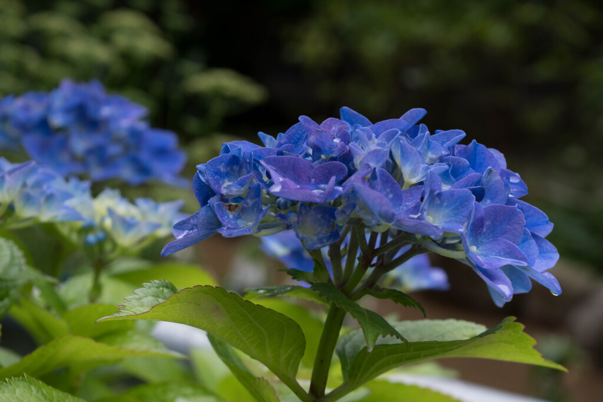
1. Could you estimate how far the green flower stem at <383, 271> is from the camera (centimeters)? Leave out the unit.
30.0
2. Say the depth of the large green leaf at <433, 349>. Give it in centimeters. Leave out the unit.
29.6
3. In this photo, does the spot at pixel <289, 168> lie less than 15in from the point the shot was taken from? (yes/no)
Yes
